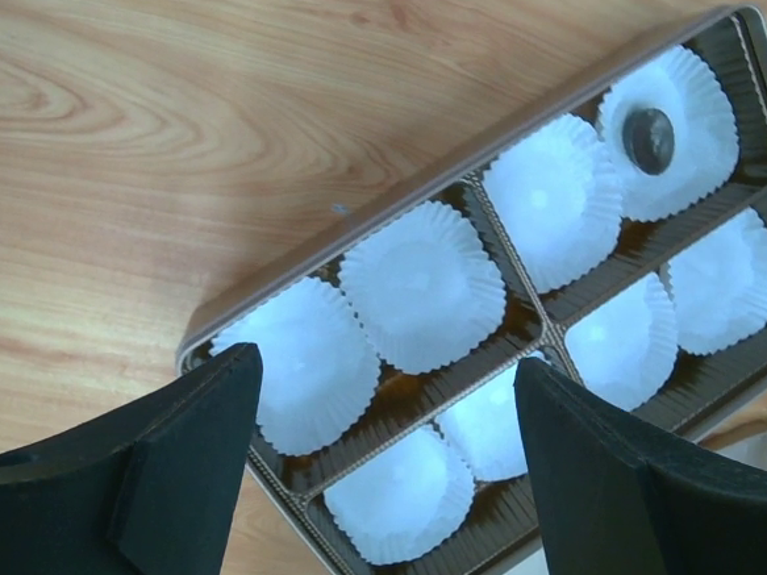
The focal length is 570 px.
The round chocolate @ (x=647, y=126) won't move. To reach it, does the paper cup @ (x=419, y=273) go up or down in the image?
Up.

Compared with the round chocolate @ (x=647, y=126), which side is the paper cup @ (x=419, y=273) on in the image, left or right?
Left.

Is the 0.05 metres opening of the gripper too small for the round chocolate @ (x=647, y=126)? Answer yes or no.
No.

